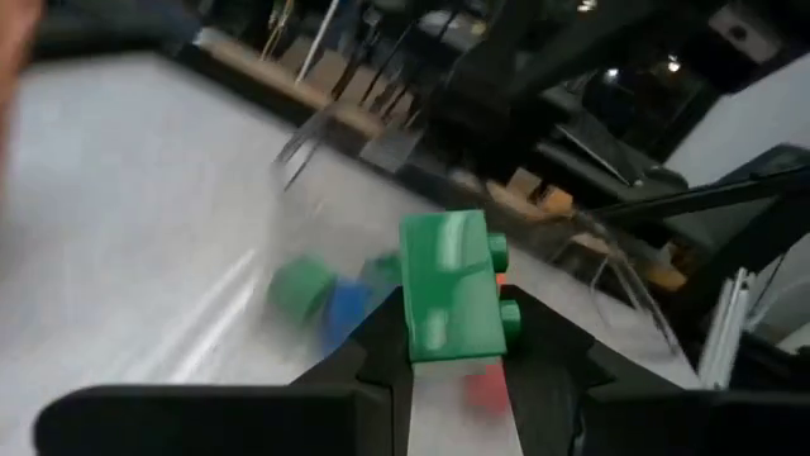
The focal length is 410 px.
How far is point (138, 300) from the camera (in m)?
0.23
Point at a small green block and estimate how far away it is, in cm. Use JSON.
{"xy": [301, 283], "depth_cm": 25.8}
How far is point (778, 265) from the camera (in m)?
0.46
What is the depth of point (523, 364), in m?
0.08
